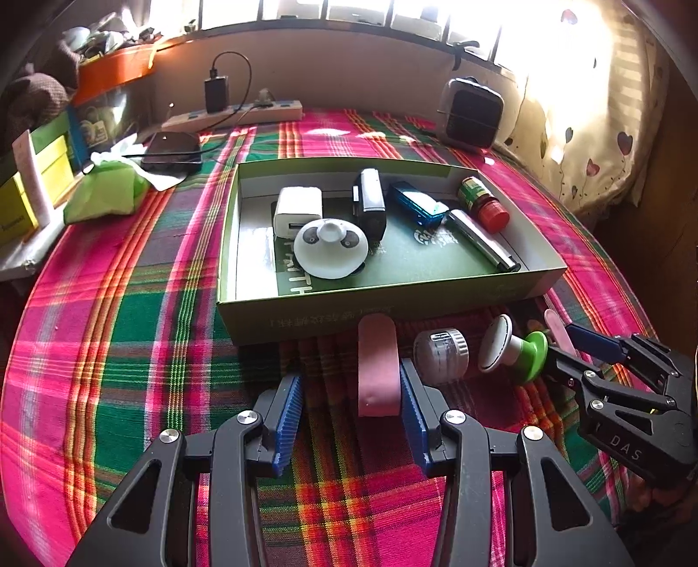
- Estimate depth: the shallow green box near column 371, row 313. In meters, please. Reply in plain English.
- 0.132m.
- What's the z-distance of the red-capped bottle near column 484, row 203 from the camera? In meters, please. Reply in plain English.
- The camera is 0.216m from the red-capped bottle near column 484, row 203.
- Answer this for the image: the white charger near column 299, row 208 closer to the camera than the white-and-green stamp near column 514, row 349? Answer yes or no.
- no
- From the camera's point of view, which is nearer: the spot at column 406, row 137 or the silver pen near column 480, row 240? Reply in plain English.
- The silver pen near column 480, row 240 is in front.
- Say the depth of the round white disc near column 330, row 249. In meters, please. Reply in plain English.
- Maybe 0.157m.
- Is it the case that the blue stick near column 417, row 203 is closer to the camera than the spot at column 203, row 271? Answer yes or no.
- no
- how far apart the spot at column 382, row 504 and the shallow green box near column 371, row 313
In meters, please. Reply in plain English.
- About 0.093m, straight-line.
